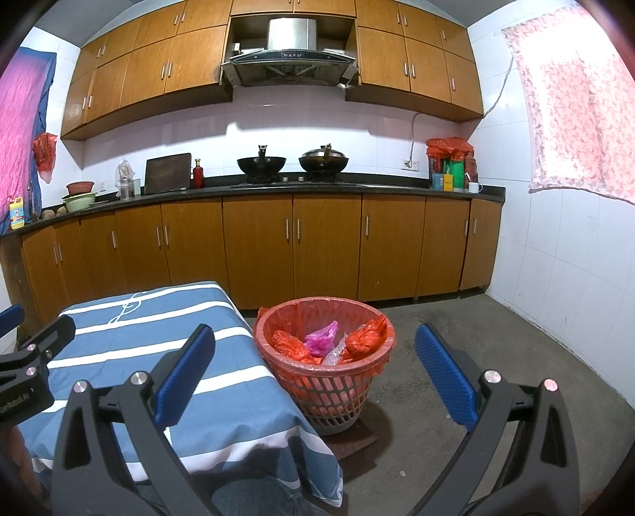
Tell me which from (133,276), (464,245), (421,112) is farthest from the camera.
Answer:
(421,112)

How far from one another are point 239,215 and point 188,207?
0.985ft

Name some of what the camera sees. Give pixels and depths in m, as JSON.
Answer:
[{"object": "range hood", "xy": [290, 56], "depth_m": 1.100}]

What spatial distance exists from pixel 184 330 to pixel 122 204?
121.7cm

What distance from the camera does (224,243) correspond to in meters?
1.276

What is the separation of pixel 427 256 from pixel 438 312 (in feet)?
1.263

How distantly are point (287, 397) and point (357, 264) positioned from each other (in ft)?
3.773

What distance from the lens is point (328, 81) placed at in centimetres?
151.2

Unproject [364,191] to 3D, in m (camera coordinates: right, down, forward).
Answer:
(0.263, -0.369, 1.288)

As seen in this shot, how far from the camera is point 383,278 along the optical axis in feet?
4.819

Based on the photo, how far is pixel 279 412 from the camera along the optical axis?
278mm

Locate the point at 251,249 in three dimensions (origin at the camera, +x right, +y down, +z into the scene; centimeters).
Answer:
(-35.5, -5.3, 130.7)

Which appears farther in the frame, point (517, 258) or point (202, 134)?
point (202, 134)

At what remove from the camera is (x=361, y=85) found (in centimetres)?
131.1

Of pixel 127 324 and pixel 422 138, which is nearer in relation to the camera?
pixel 127 324

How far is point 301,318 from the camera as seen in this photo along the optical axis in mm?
602

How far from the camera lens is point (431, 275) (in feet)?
4.947

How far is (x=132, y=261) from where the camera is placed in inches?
47.89
